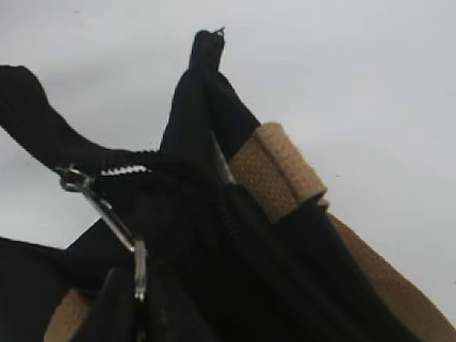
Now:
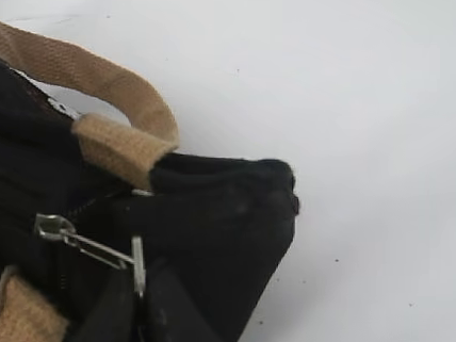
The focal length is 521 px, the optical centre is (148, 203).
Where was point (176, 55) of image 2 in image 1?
[399, 243]
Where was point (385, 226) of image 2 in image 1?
out of view
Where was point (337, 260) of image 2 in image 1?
out of view
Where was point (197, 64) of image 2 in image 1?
[419, 261]
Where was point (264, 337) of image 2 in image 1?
out of view
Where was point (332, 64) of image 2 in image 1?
out of view
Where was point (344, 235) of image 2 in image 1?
out of view
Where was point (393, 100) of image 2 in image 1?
out of view
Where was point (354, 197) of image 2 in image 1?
out of view
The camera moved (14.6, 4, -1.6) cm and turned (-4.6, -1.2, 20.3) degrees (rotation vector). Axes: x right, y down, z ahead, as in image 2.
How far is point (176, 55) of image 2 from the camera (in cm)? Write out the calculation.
Same point in image 1: (399, 243)
Lens distortion: small
With the camera's turn undone = (399, 243) rotated by (4.6, 1.2, -20.3) degrees = (404, 109)
Shift in x = 404 - 176 = 228 px
Pixels from centre = 404 - 148 = 256 px
Depth = (focal length * move right - pixels from centre * move ahead) / shift = (521 * 14.6 - 256 * (-1.6)) / 228 = (7606.6 - (-409.6)) / 228 = 8016.2 / 228 = 35.2 cm
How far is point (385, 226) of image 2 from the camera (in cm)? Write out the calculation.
Same point in image 1: out of view, so can't triangulate
Depth ≈ 31.3 cm
